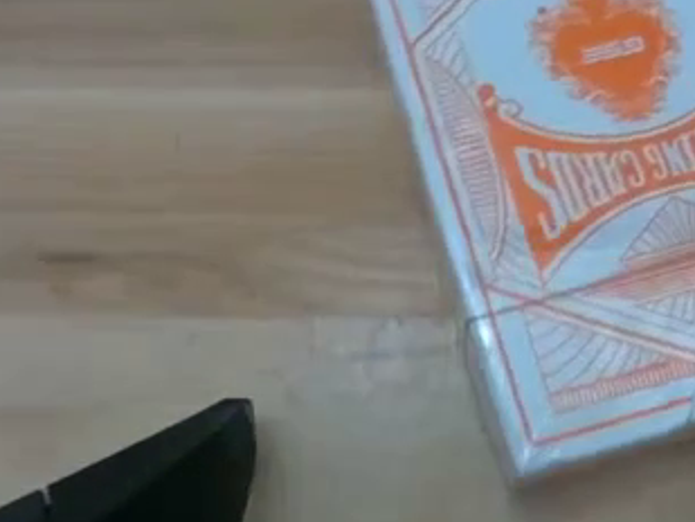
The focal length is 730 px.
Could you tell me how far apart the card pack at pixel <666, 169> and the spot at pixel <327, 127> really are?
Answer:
About 2 inches, straight-line.
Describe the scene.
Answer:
A pale box with orange and red printed designs lies on a wooden surface, partly out of view on the right. A dark, pointed shape, likely part of the gripper, pokes in at the bottom left. The image is somewhat blurry.
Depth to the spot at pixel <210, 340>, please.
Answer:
The depth is 4 inches.
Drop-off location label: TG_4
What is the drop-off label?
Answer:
TG_4
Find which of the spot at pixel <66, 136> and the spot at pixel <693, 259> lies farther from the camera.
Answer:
The spot at pixel <66, 136>, by depth.
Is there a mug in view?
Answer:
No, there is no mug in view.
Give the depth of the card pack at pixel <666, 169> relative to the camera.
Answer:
Maybe 4 inches.
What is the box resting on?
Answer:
A wooden surface.
